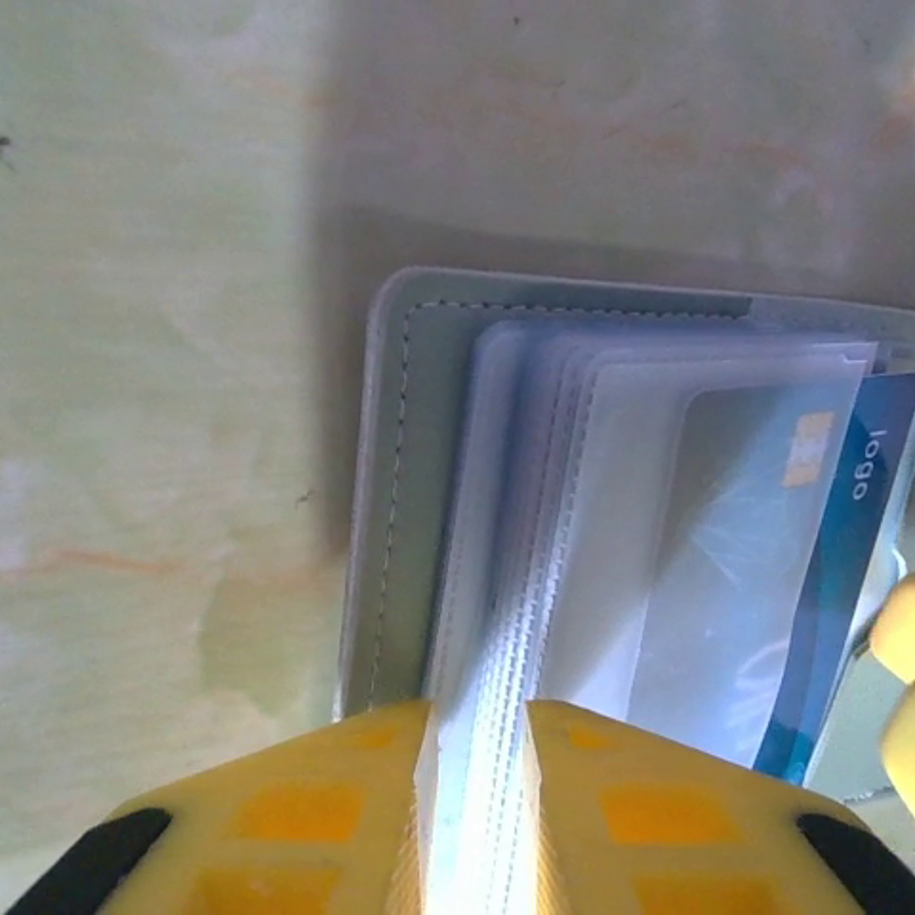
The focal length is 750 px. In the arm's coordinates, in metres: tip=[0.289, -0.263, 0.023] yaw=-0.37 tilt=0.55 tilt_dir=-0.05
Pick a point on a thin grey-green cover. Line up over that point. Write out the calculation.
Thin grey-green cover: pixel (387, 477)
Going straight down, the gripper lands at: (479, 691)
Offset right in the image ≈ -0.009 m
Offset up in the image ≈ 0.028 m
Image right, in the arm's axes = (cos(yaw), sin(yaw)) = (cos(-0.37), sin(-0.37)) = (0.932, -0.362)
Image up, in the arm's axes = (-sin(yaw), cos(yaw)) = (0.362, 0.932)
Move = offset right × image right + offset up × image up = -0.009 × (0.932, -0.362) + 0.028 × (0.362, 0.932) = (0.002, 0.029) m
New position = tip + move = (0.289, -0.263) + (0.002, 0.029) = (0.291, -0.234) m
Distance to move = √(0.002² + 0.029²) = 0.029 m
Lined up to begin with (within 0.02 m)? 0.029 ≥ 0.02, so no
